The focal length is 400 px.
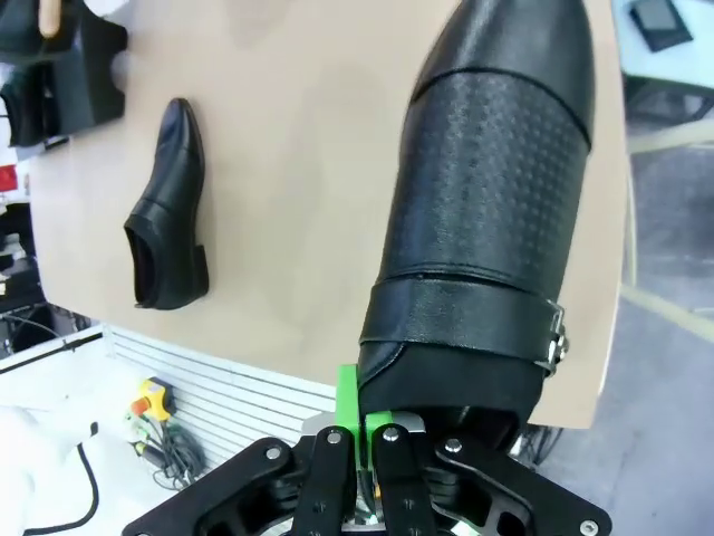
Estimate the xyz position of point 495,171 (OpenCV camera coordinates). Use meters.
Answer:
(0.043, -0.032, 0.117)

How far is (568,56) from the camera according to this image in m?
0.116

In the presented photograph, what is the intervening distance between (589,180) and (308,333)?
0.340m

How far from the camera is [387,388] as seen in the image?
0.120 meters

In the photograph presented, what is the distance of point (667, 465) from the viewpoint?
1.055 m

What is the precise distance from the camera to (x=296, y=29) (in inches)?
15.27

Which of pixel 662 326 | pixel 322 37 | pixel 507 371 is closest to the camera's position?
pixel 507 371

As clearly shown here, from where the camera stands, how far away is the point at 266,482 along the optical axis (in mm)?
91

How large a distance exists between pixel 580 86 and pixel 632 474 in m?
1.601

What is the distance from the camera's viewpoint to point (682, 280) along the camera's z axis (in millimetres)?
955

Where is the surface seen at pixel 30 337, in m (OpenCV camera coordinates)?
(-2.906, 0.554, 2.728)

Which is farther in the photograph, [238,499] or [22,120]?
[22,120]

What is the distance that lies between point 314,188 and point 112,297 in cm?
49.9

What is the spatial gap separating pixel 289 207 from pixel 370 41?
0.199m

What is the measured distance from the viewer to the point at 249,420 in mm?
763

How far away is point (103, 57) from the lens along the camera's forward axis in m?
0.480

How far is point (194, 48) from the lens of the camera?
455mm

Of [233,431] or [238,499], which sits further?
[233,431]

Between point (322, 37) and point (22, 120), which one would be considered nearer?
point (322, 37)

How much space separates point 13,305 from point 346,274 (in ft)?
10.533

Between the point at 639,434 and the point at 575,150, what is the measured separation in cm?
147.0

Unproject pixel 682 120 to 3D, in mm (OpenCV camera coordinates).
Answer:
(927, -443, 822)

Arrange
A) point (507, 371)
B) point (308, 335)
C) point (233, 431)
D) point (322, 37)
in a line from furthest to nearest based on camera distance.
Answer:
point (233, 431), point (308, 335), point (322, 37), point (507, 371)
